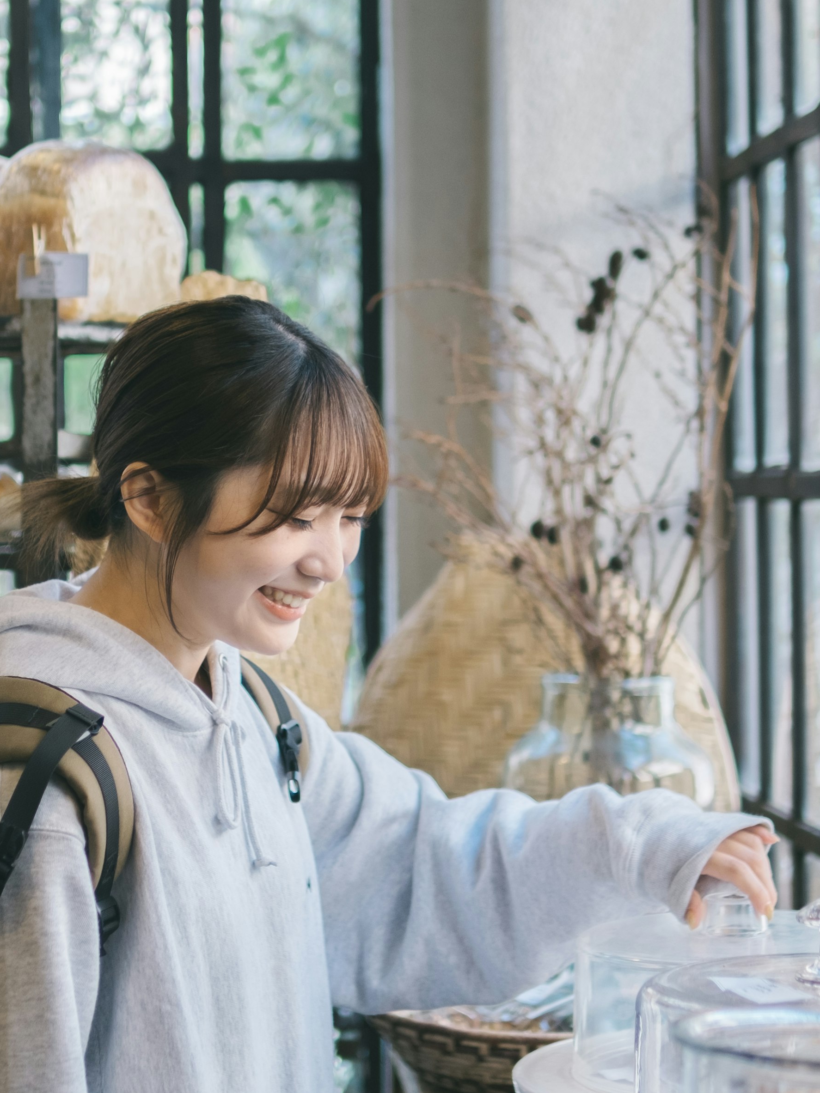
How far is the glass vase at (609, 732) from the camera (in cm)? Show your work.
Endpoints: (505, 763), (713, 772)
True size ≈ 23.7 cm
Size in the image = √((713 − 505)² + (772 − 763)²) = 208 px
Focal length ≈ 1490 px
Distance from the camera = focal length × true size / size in the image = 1490 × 23.7 / 208 = 169.8 cm
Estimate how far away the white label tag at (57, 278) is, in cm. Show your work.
Endpoints: (17, 277), (88, 274)
True size ≈ 9.5 cm
Size in the image = √((88 − 17)² + (277 − 274)²) = 71 px
Distance from the camera = focal length × true size / size in the image = 1490 × 9.5 / 71 = 199.4 cm
